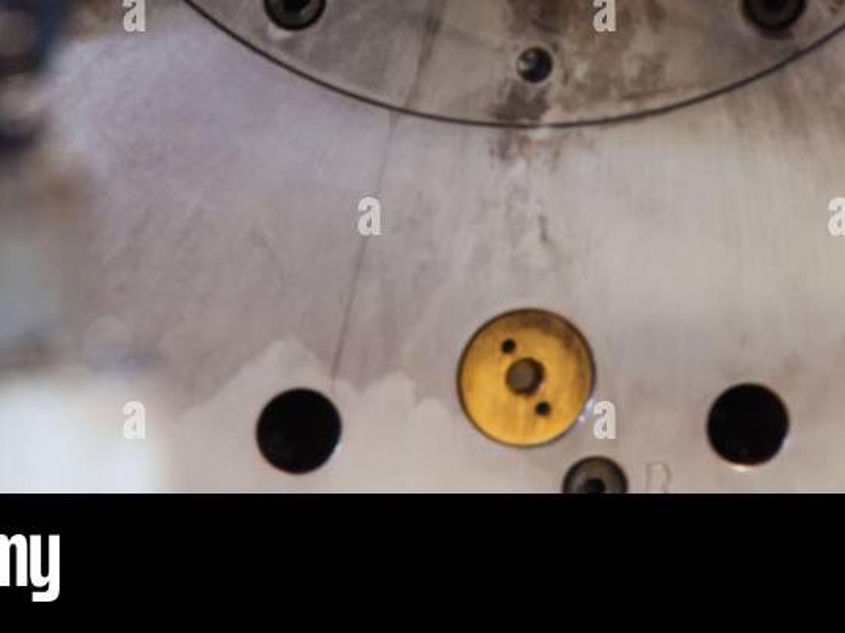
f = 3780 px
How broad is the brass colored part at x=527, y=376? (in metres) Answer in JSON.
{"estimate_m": 0.05}

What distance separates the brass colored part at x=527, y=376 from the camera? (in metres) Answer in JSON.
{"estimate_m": 1.45}

